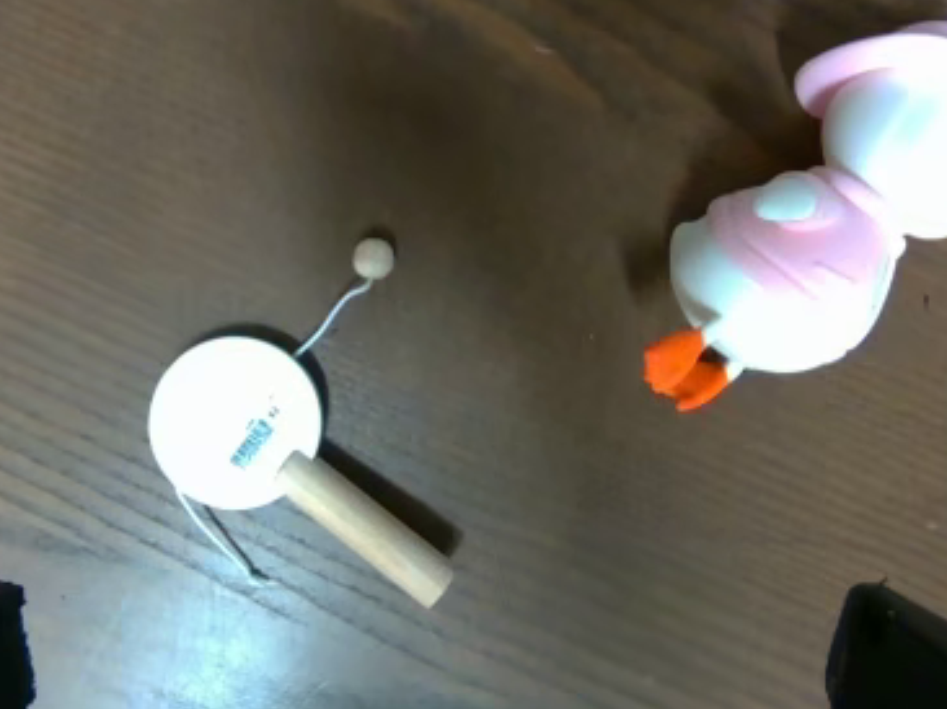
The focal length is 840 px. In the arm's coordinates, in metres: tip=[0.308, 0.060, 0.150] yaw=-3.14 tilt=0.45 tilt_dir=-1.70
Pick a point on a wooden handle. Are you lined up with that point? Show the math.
Wooden handle: at (327, 498)
Where the gripper would land: (379, 440)
Offset right in the image ≈ -0.015 m
Offset up in the image ≈ -0.015 m
Image right, in the arm's axes = (cos(yaw), sin(yaw)) = (cos(-3.14), sin(-3.14)) = (-1.000, -0.002)
Image up, in the arm's axes = (-sin(yaw), cos(yaw)) = (0.002, -1.000)
Move = offset right × image right + offset up × image up = -0.015 × (-1.000, -0.002) + (-0.015) × (0.002, -1.000) = (0.015, 0.015) m
Goal = tip + move = (0.308, 0.060) + (0.015, 0.015) = (0.323, 0.075) m
Distance to move = √(0.015² + 0.015²) = 0.021 m
Lined up (within 0.02 m)? 0.021 ≥ 0.02, so no
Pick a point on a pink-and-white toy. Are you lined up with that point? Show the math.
Pink-and-white toy: at (919, 97)
Where the gripper would land: (379, 440)
Offset right in the image ≈ 0.133 m
Offset up in the image ≈ 0.094 m
Image right, in the arm's axes = (cos(yaw), sin(yaw)) = (cos(-3.14), sin(-3.14)) = (-1.000, -0.002)
Image up, in the arm's axes = (-sin(yaw), cos(yaw)) = (0.002, -1.000)
Move = offset right × image right + offset up × image up = 0.133 × (-1.000, -0.002) + 0.094 × (0.002, -1.000) = (-0.133, -0.094) m
Goal = tip + move = (0.308, 0.060) + (-0.133, -0.094) = (0.175, -0.034) m
Distance to move = √((-0.133)² + (-0.094)²) = 0.163 m
Lined up (within 0.02 m)? 0.163 ≥ 0.02, so no
